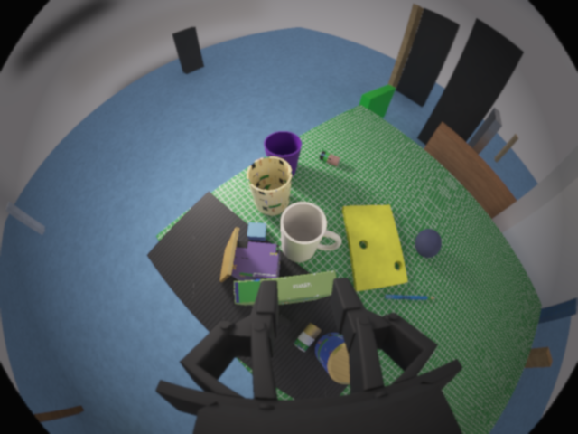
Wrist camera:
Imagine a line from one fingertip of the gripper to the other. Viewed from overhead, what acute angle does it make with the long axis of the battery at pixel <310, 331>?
51°
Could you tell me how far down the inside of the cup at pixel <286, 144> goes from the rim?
3.4 inches
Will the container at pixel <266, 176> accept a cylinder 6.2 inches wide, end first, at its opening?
Nope
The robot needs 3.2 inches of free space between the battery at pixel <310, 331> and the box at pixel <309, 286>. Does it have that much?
Nope
